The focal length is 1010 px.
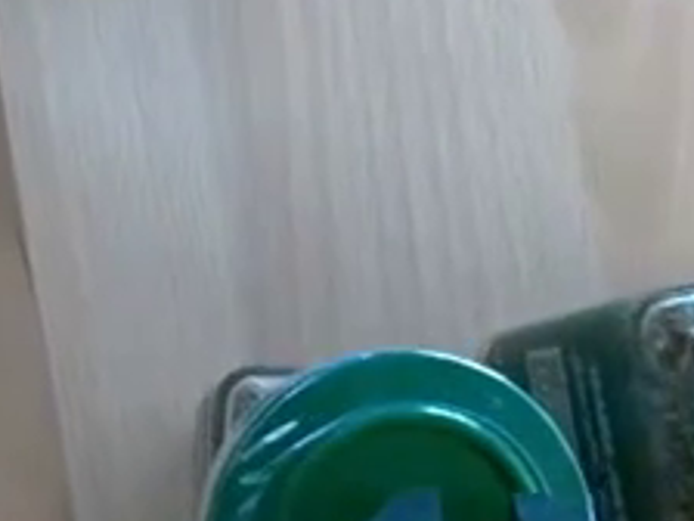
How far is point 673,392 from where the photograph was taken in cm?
13.8

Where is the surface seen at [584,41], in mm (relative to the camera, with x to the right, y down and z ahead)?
(56, -51, 237)

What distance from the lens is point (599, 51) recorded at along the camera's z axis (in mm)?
238

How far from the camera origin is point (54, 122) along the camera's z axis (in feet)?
0.700

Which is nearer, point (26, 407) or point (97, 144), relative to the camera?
point (97, 144)

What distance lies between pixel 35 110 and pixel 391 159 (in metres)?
0.076

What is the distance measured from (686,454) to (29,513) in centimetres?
16.7

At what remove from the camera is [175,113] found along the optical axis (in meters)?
0.218

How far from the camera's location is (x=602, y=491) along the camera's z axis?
160mm

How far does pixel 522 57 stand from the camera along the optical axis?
0.234m

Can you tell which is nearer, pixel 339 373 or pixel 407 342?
pixel 339 373

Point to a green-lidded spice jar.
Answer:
(379, 497)

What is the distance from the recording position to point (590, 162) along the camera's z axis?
233 mm

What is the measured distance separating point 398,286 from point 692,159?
79 mm

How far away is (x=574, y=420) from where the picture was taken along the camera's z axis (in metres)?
0.169

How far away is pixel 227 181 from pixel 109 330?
40 mm

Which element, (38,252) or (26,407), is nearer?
(38,252)

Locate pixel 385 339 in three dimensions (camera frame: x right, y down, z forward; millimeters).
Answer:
(9, 18, 218)
